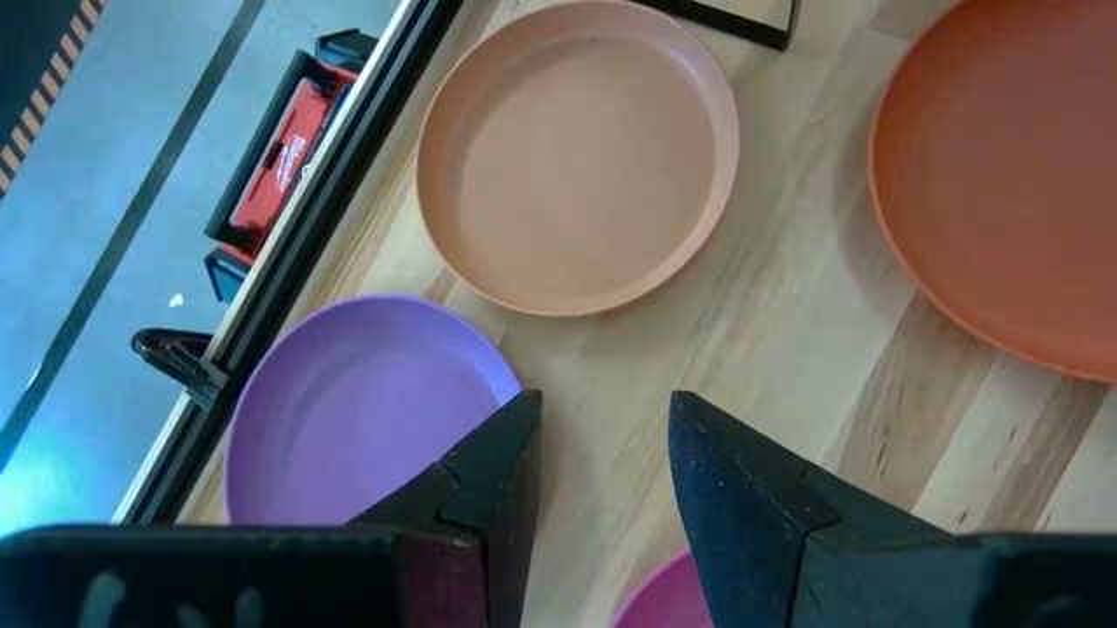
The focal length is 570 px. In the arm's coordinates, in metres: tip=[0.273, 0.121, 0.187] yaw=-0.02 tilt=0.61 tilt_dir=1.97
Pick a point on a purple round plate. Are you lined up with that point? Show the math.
Purple round plate: pixel (381, 381)
Where the gripper would land if it went straight down: (686, 429)
Gap right in the picture ≈ -0.178 m
Gap up in the picture ≈ 0.029 m
Picture right, in the arm's axes = (cos(yaw), sin(yaw)) = (cos(-0.02), sin(-0.02)) = (1.000, -0.020)
Picture up, in the arm's axes = (-sin(yaw), cos(yaw)) = (0.020, 1.000)
Move = gap right * picture right + gap up * picture up = -0.178 * (1.000, -0.020) + 0.029 * (0.020, 1.000) = (-0.177, 0.033) m
New position = tip + move = (0.273, 0.121) + (-0.177, 0.033) = (0.096, 0.154) m
Distance to move = sqrt((-0.177)^2 + 0.033^2) = 0.180 m
Lined up (within 0.02 m)? 0.180 >= 0.02, so no
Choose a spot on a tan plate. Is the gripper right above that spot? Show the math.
Tan plate: pixel (580, 147)
Where the gripper would land if it went straight down: (686, 429)
Gap right in the picture ≈ -0.054 m
Gap up in the picture ≈ 0.165 m
Picture right, in the arm's axes = (cos(yaw), sin(yaw)) = (cos(-0.02), sin(-0.02)) = (1.000, -0.020)
Picture up, in the arm's axes = (-sin(yaw), cos(yaw)) = (0.020, 1.000)
Move = gap right * picture right + gap up * picture up = -0.054 * (1.000, -0.020) + 0.165 * (0.020, 1.000) = (-0.051, 0.166) m
New position = tip + move = (0.273, 0.121) + (-0.051, 0.166) = (0.222, 0.287) m
Distance to move = sqrt((-0.051)^2 + 0.166^2) = 0.174 m
Lined up (within 0.02 m)? 0.174 >= 0.02, so no
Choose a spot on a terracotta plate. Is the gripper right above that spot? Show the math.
Terracotta plate: pixel (995, 133)
Where the gripper would land if it went straight down: (686, 429)
Gap right in the picture ≈ 0.155 m
Gap up in the picture ≈ 0.141 m
Picture right, in the arm's axes = (cos(yaw), sin(yaw)) = (cos(-0.02), sin(-0.02)) = (1.000, -0.020)
Picture up, in the arm's axes = (-sin(yaw), cos(yaw)) = (0.020, 1.000)
Move = gap right * picture right + gap up * picture up = 0.155 * (1.000, -0.020) + 0.141 * (0.020, 1.000) = (0.158, 0.138) m
New position = tip + move = (0.273, 0.121) + (0.158, 0.138) = (0.431, 0.259) m
Distance to move = sqrt(0.158^2 + 0.138^2) = 0.210 m
Lined up (within 0.02 m)? 0.210 >= 0.02, so no
